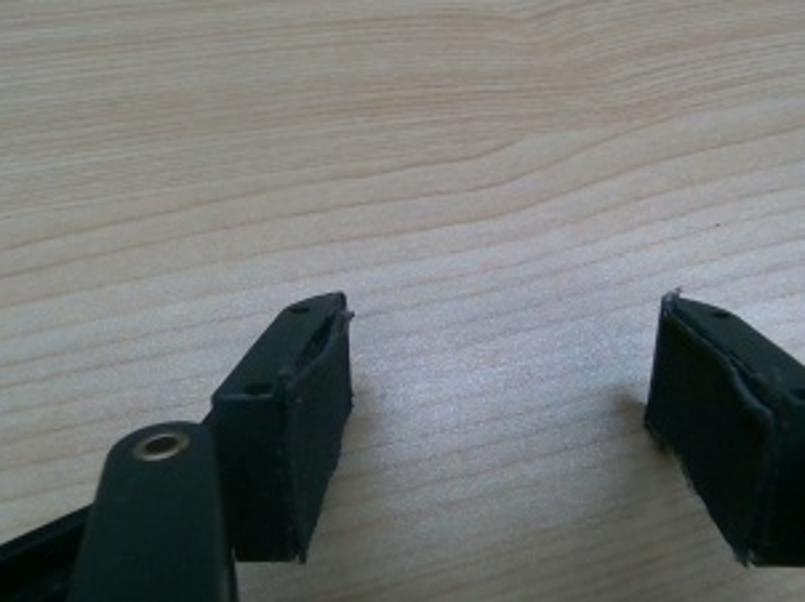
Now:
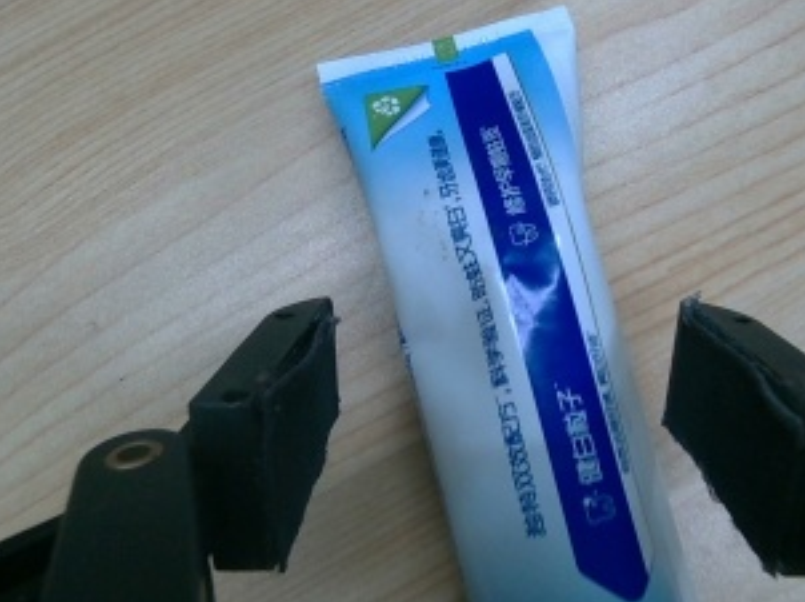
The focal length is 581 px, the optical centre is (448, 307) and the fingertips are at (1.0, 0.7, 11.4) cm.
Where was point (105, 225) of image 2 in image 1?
[692, 111]
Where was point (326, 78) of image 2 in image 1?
out of view
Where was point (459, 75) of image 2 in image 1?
out of view
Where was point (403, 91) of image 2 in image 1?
out of view
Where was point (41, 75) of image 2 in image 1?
[630, 9]
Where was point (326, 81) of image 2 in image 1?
out of view
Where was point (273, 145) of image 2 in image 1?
out of view
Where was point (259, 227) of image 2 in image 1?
out of view
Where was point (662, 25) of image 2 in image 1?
out of view
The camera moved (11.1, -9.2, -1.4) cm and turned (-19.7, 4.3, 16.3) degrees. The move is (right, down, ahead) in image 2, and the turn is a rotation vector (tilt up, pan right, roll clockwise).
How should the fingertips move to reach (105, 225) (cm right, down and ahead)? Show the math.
Same point in image 1: (692, 111)
Lens distortion: small
Without the rotation = (692, 111) rotated by (19.7, -4.3, -16.3) degrees = (583, -213)
Parallax in x = 583 - 105 = 478 px
Pixels from centre = 583 - 448 = 135 px
Depth = (focal length * move right - pixels from centre * move ahead) / parallax = (581 * 11.1 - 135 * (-1.4)) / 478 = (6449.1 - (-189)) / 478 = 6638.1 / 478 = 13.9 cm
Right of the camera = (x - centre x) * depth / focal length = (105 - 448) * 13.9 / 581 = -8.2 cm
Down from the camera = (y - centre y) * depth / focal length = (225 - 307) * 13.9 / 581 = -2.0 cm
From the fingertips = (right, down, depth) - fingertips = (-8.2, -2.0, 13.9) - (1.0, 0.7, 11.4) = (-9.2, -2.7, 2.5) cm
Between the fingers? no
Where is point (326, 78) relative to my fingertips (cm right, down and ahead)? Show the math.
Same point in image 1: out of view, so can't triangulate
Depth: about 13.2 cm
Right of the camera = (x - centre x) * depth / focal length = (326 - 448) * 13.2 / 581 = -2.8 cm
Down from the camera = (y - centre y) * depth / focal length = (78 - 307) * 13.2 / 581 = -5.2 cm
From the fingertips = (right, down, depth) - fingertips = (-2.8, -5.2, 13.2) - (1.0, 0.7, 11.4) = (-3.8, -5.9, 1.8) cm
Between the fingers? no
